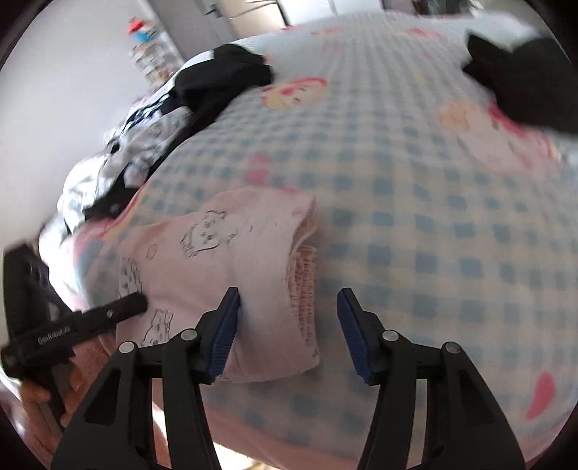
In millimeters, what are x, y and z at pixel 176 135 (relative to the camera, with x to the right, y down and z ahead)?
(-179, -163, 304)

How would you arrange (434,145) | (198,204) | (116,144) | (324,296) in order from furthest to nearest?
1. (116,144)
2. (198,204)
3. (434,145)
4. (324,296)

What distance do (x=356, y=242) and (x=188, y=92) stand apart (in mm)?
391

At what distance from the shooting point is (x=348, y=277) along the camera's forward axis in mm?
126

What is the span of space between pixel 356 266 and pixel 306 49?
594 millimetres

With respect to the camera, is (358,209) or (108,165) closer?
(358,209)

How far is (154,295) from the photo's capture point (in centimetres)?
14.0

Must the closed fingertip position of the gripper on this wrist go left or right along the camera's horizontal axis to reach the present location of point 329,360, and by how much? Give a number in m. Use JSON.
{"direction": "right", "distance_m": 0.022}

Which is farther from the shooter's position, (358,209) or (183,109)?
(183,109)

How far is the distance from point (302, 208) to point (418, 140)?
12.9 cm

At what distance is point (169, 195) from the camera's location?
22.7 centimetres

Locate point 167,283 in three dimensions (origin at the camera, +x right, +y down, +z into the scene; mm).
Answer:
(-85, 35, 139)

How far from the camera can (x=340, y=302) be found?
101mm

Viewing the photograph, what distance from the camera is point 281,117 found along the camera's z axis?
0.816 feet

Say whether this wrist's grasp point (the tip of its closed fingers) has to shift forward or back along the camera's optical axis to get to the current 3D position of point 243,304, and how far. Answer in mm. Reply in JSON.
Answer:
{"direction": "back", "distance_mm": 24}

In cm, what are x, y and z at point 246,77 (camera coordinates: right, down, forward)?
(-7.9, -31.1, 35.3)

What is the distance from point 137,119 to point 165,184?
378mm

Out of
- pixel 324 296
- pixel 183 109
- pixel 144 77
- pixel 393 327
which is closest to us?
pixel 393 327

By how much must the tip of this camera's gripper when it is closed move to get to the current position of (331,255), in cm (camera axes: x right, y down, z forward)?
(2.7, -2.4, 0.7)

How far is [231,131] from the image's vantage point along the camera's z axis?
0.266 metres

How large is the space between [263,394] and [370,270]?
98mm

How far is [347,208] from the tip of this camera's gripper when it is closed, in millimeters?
70

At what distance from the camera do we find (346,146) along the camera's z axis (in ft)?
0.577

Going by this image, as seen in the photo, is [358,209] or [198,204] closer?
[358,209]

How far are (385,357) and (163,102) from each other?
58.8 cm

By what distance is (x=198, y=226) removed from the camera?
0.497 ft

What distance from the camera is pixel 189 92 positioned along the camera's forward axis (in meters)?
0.317
